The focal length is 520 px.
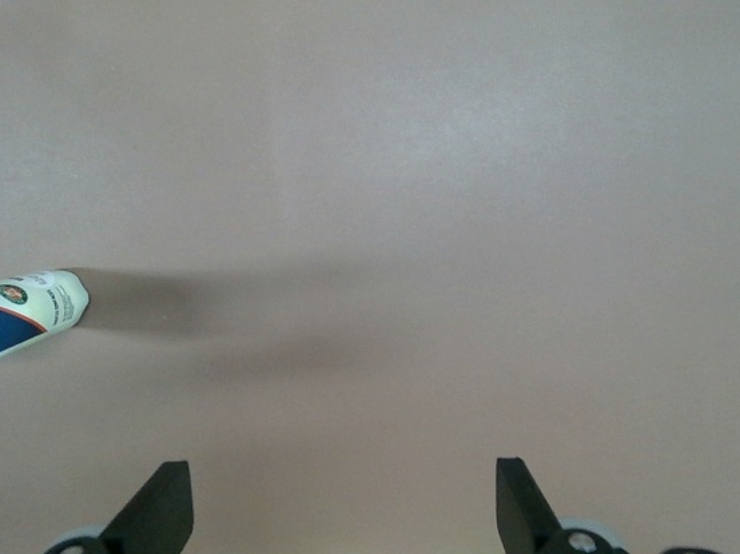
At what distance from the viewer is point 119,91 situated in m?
0.584

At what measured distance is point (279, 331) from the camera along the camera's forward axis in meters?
0.630

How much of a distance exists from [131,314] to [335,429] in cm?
28.7

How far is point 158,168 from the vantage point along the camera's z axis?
59.8 cm

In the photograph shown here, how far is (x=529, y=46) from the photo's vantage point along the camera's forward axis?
569mm

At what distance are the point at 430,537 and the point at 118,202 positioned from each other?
0.576 metres

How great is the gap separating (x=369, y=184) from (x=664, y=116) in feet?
1.132

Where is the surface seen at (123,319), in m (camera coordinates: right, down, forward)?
(-0.299, 0.052, 0.630)

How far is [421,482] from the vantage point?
663mm

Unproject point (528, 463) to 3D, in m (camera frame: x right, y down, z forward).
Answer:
(0.204, 0.241, 0.657)

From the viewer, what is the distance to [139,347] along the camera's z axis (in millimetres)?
636

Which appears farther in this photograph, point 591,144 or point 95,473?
point 95,473

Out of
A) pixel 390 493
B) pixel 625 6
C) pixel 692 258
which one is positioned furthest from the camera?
pixel 390 493

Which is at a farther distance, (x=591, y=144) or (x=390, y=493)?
(x=390, y=493)

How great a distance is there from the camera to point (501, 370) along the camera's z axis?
0.635 m

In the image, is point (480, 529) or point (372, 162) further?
point (480, 529)

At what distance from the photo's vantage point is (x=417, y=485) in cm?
66.4

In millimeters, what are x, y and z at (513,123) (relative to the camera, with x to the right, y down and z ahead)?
(163, -174, 584)

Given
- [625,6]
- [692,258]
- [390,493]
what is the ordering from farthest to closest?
[390,493] > [692,258] > [625,6]

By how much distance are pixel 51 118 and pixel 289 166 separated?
27.5 cm

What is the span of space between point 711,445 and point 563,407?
202 mm

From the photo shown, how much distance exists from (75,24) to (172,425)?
0.480m

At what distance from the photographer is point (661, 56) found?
568 mm
